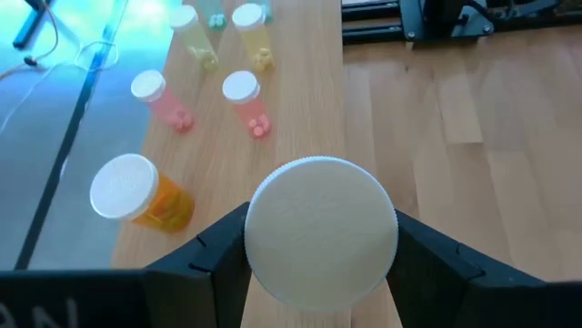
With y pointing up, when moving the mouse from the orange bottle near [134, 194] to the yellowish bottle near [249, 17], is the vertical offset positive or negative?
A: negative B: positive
B: positive

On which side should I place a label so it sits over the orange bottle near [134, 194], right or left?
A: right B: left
B: left

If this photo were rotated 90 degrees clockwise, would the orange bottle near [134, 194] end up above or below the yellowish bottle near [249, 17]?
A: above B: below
A: above

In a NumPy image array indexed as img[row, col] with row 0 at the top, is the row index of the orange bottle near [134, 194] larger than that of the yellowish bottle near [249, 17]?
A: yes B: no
A: yes

